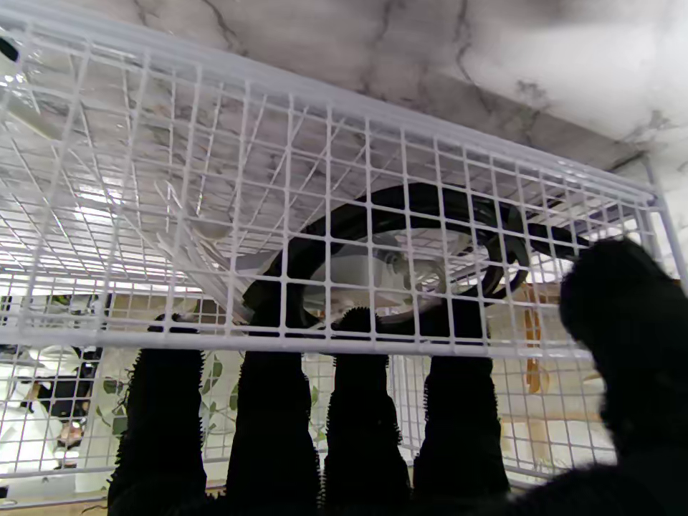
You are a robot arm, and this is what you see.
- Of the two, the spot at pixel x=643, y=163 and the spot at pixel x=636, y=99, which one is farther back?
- The spot at pixel x=643, y=163.
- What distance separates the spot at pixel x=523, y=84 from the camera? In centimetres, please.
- 15.4 cm.
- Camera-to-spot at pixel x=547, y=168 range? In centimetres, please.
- 16.4 cm.
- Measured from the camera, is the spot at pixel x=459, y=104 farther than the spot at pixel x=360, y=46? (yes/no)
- Yes.
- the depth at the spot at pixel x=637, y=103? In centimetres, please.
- 16.4 cm.
